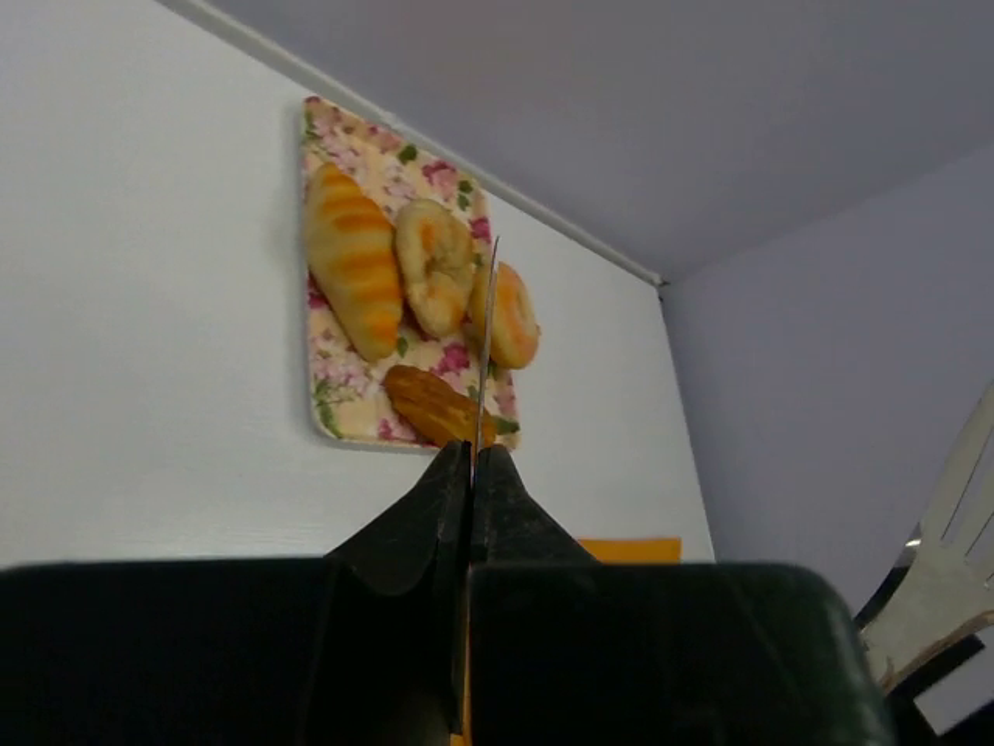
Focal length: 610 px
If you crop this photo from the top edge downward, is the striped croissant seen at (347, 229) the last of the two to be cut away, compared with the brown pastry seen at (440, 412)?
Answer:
no
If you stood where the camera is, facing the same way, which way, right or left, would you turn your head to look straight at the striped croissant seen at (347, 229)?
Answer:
left
